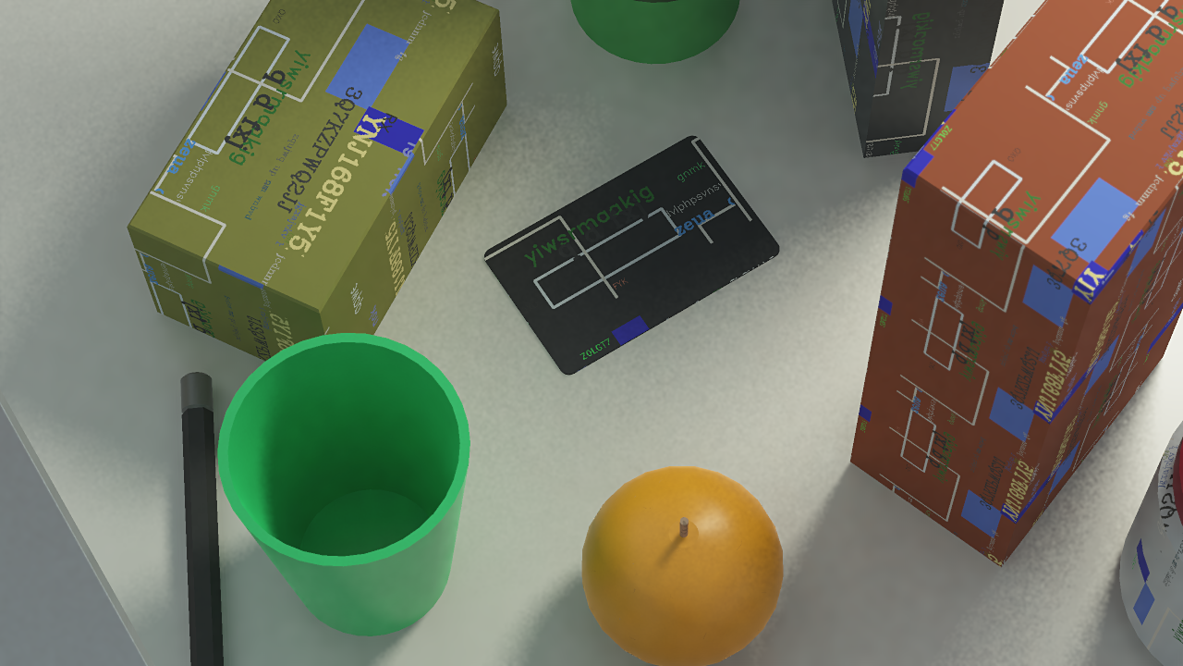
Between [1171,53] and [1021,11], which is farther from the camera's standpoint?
[1021,11]

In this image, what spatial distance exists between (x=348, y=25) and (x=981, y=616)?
0.277 meters

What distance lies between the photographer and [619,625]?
836mm

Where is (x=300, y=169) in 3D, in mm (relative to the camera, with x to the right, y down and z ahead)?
(-92, -51, 875)

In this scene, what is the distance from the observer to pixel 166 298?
908 mm

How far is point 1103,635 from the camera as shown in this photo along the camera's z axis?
2.861 ft

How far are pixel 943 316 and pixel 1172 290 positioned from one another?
0.319 feet

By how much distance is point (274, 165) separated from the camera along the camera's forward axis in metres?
0.876

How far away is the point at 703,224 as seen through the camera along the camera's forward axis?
3.068 feet

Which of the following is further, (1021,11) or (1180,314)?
(1021,11)

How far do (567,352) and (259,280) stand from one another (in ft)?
0.369

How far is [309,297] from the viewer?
2.809 feet

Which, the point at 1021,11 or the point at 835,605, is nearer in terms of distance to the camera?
the point at 835,605

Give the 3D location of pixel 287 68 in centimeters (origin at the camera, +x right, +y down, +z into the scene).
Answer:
(-9.7, -8.5, 89.1)

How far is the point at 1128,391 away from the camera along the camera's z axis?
887 millimetres

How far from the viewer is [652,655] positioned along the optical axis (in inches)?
33.01

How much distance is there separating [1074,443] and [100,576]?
0.310 m

